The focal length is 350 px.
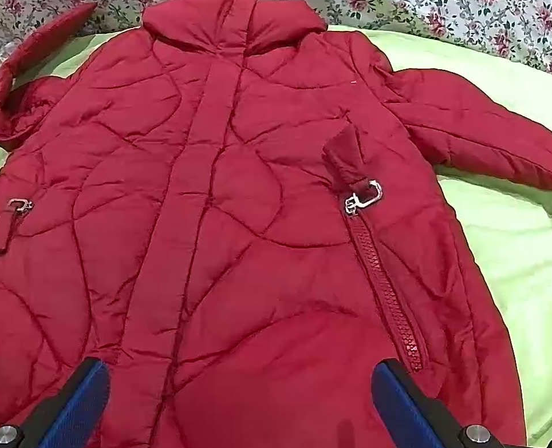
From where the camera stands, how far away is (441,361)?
0.161 meters

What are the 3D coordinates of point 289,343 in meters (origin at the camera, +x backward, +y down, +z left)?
(-0.187, 0.065, -0.008)

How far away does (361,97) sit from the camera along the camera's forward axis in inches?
14.03

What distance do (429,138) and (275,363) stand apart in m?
0.268

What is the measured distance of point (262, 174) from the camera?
310mm

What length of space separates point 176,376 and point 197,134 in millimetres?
240

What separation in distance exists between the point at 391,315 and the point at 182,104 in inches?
12.51

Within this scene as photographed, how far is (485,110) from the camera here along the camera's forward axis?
35.4 cm

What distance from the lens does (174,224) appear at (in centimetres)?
27.5

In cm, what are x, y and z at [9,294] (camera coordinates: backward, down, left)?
(-22.3, 5.3, 21.6)

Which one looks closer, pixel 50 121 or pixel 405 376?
pixel 405 376

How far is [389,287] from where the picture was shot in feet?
0.678

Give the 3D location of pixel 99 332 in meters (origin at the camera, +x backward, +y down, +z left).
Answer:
(-0.217, 0.074, 0.123)

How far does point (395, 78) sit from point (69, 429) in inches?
16.35

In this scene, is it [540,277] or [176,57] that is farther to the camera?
[176,57]

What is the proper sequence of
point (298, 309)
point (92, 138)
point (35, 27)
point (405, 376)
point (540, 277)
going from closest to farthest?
point (405, 376) < point (298, 309) < point (540, 277) < point (92, 138) < point (35, 27)

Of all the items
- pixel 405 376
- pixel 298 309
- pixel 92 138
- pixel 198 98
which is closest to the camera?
pixel 405 376

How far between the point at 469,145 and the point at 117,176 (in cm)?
34.3

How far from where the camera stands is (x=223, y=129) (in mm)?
355

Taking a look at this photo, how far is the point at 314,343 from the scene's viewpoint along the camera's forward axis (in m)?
0.181

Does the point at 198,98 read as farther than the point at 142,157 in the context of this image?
Yes

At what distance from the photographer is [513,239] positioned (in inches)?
11.26

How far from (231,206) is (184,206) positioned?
0.127ft
